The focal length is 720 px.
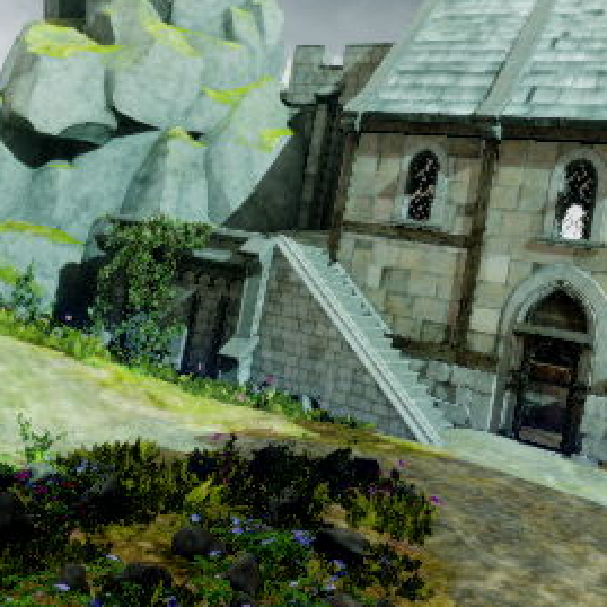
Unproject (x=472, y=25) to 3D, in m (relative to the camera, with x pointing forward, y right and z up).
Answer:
(20.42, 5.05, 8.30)

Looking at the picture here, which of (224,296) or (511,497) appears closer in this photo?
(511,497)

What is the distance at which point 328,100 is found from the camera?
24947mm

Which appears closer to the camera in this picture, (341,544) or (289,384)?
(341,544)

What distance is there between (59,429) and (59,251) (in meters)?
11.1

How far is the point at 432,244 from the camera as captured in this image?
18.1 m

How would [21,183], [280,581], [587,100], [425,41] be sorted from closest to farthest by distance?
[280,581]
[587,100]
[425,41]
[21,183]

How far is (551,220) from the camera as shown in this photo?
1657 centimetres

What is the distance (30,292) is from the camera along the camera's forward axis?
20996 mm

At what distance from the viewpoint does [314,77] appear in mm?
26019

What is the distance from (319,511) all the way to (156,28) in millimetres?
18560

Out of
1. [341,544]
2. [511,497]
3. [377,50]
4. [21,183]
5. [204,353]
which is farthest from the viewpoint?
[377,50]

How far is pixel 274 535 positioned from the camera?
25.4ft

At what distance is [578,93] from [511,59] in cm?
245

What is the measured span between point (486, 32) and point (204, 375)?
1243 cm

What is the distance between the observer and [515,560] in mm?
8831

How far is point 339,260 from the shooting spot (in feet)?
63.9

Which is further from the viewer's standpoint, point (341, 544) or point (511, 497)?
point (511, 497)

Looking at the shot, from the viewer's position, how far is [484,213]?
56.9ft

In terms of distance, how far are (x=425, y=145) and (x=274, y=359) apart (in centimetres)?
674

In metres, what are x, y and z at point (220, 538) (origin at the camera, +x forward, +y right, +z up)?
(7.94, -0.85, -2.40)

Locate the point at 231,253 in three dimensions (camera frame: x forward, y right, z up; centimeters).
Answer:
(1803, -176, 133)

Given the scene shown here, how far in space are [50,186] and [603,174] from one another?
1592cm
